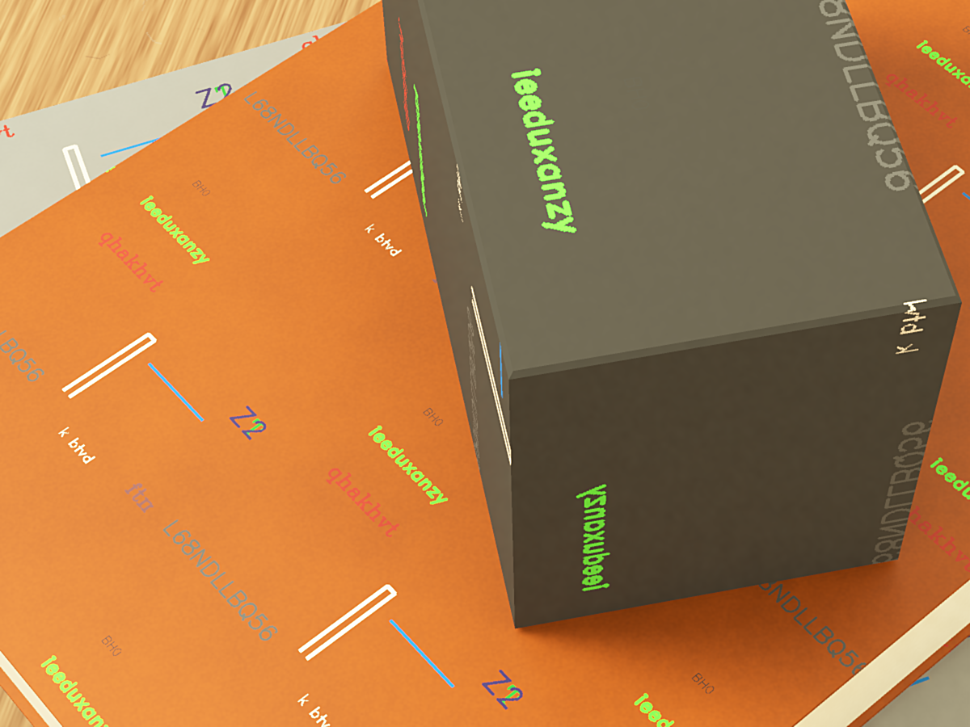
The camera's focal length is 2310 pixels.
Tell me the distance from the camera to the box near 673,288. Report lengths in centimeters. approx. 32.9 cm
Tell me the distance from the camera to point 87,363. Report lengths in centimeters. approx. 41.5 cm
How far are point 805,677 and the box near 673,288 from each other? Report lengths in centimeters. approx. 8.2 cm
